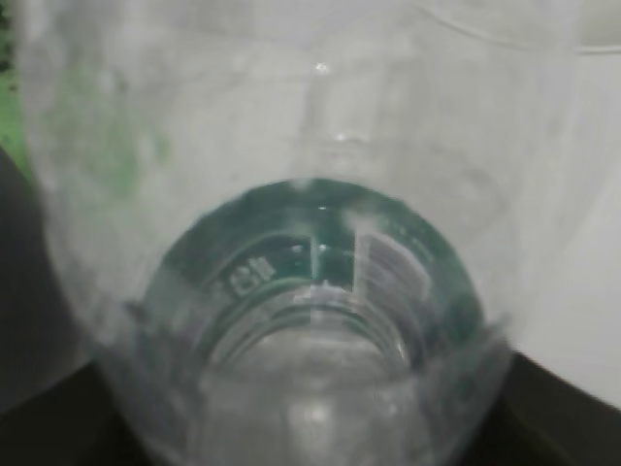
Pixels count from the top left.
(1) Check whether the spot at pixel (584, 251) lies at a greater depth than the spot at pixel (597, 89).
Solution: no
(2) Which one is farther, camera-wise: the spot at pixel (557, 261) or the spot at pixel (589, 363)?
Solution: the spot at pixel (557, 261)
(3) Compute the depth of the spot at pixel (576, 268) in camera coordinates. Roughly is fine.
Solution: approximately 176 mm
(4) Measure how far the spot at pixel (589, 363) and the spot at pixel (584, 251) are from each other. Roughly is fine.
Solution: approximately 47 mm
(5) What is the true 3D distance from the spot at pixel (597, 89) to the spot at pixel (557, 261)? Roughly is fine.
Solution: approximately 124 mm
